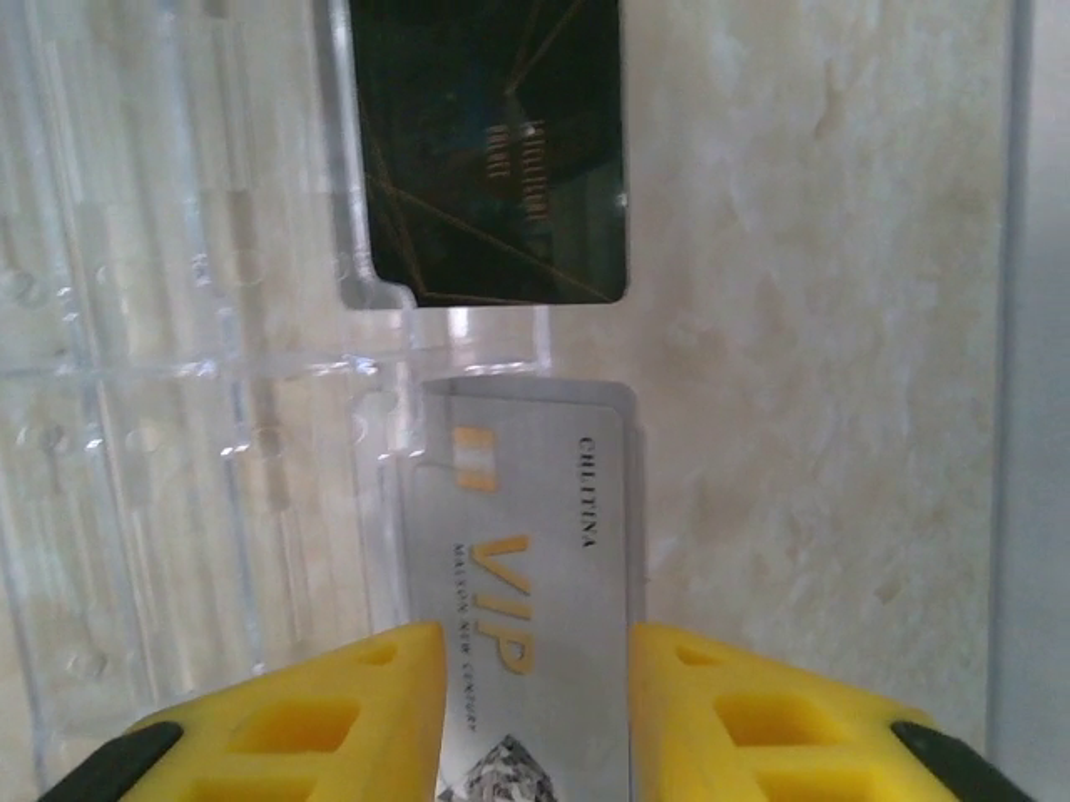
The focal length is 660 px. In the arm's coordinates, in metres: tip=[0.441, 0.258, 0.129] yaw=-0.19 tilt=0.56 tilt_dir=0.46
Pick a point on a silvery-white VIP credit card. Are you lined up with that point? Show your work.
Silvery-white VIP credit card: at (522, 492)
Spot straight below the gripper: (475, 594)
Offset right in the picture ~ 0.005 m
Offset up in the picture ~ 0.020 m
Picture right, in the arm's axes = (cos(yaw), sin(yaw)) = (cos(-0.19), sin(-0.19)) = (0.982, -0.189)
Picture up, in the arm's axes = (-sin(yaw), cos(yaw)) = (0.189, 0.982)
Move = offset right * picture right + offset up * picture up = 0.005 * (0.982, -0.189) + 0.020 * (0.189, 0.982) = (0.009, 0.019) m
New position = tip + move = (0.441, 0.258) + (0.009, 0.019) = (0.450, 0.277) m
Distance to move = sqrt(0.009**2 + 0.019**2) = 0.021 m
Lined up (within 0.02 m)? 0.021 >= 0.02, so no
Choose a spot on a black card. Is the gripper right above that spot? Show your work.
Black card: at (492, 132)
Spot straight below the gripper: (475, 594)
Offset right in the picture ~ 0.001 m
Offset up in the picture ~ 0.076 m
Picture right, in the arm's axes = (cos(yaw), sin(yaw)) = (cos(-0.19), sin(-0.19)) = (0.982, -0.189)
Picture up, in the arm's axes = (-sin(yaw), cos(yaw)) = (0.189, 0.982)
Move = offset right * picture right + offset up * picture up = 0.001 * (0.982, -0.189) + 0.076 * (0.189, 0.982) = (0.015, 0.074) m
New position = tip + move = (0.441, 0.258) + (0.015, 0.074) = (0.456, 0.332) m
Distance to move = sqrt(0.015**2 + 0.074**2) = 0.076 m
Lined up (within 0.02 m)? 0.076 >= 0.02, so no
